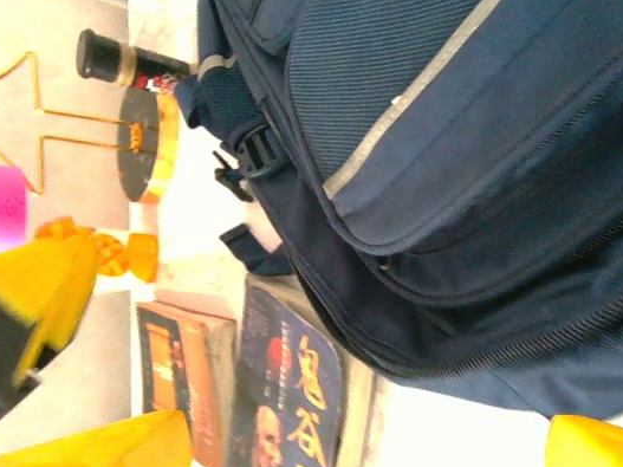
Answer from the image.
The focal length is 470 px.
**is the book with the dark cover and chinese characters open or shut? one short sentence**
the book is shut.

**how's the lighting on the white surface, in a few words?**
very bright and washed out

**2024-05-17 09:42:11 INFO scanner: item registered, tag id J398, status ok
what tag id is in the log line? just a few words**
J398

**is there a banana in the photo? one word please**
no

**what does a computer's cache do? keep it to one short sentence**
it keeps often-used data close by so it can be reached faster.

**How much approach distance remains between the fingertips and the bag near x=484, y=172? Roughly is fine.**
3 inches

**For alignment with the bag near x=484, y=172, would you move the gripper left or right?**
right

